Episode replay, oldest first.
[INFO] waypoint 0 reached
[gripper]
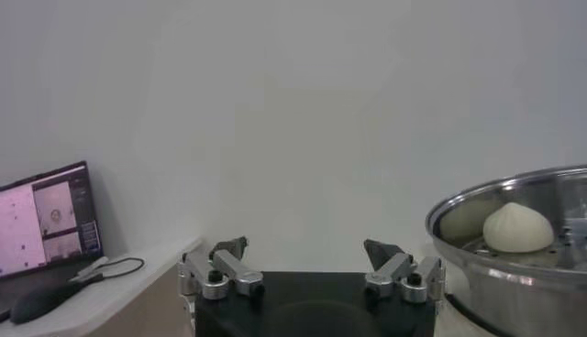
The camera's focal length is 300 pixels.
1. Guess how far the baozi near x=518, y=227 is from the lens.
37.5 centimetres
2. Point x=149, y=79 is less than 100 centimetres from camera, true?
yes
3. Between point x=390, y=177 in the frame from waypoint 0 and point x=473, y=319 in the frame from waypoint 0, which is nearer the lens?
point x=473, y=319 in the frame from waypoint 0
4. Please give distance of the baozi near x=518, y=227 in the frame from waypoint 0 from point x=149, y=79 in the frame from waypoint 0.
78.0 centimetres
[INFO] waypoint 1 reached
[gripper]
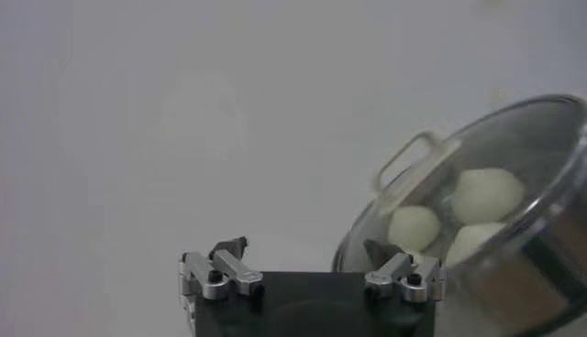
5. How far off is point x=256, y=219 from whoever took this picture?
66.8 centimetres
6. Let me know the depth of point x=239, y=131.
66.9 centimetres
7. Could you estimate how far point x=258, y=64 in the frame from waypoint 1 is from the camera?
66.6 centimetres
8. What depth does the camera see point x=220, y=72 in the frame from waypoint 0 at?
69.3 centimetres
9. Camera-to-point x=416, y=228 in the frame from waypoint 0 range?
65.2 centimetres
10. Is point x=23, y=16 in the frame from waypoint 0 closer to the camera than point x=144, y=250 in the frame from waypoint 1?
no
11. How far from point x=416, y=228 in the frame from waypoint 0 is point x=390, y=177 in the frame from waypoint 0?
12.6 centimetres
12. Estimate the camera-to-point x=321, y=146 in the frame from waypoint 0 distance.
67.0 centimetres
